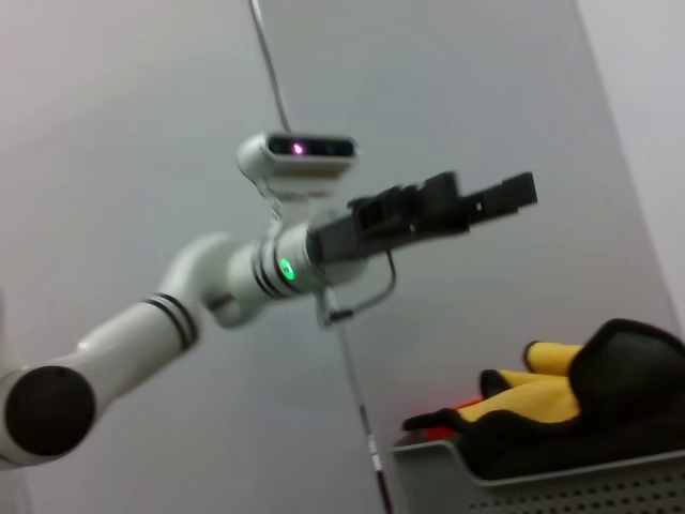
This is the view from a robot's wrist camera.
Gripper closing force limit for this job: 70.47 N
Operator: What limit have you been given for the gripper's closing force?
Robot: 70.47 N
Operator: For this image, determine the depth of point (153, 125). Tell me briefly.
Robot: The distance from the camera to point (153, 125) is 761 mm.
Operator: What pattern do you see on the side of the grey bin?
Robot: Rows of small holes
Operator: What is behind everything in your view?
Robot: A plain, pale grey-white wall or panel is in the background.
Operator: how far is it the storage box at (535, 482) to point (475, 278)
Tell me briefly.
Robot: Measured in 3D, the distance from the storage box at (535, 482) to point (475, 278) is 262 mm.
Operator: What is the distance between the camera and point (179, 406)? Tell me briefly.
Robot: The camera is separated from point (179, 406) by 684 mm.
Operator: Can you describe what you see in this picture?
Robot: A white robot arm with a dark gripper and a mounted camera reaches across a pale wall, with black and yellow fabric items in a grey bin at the lower right.
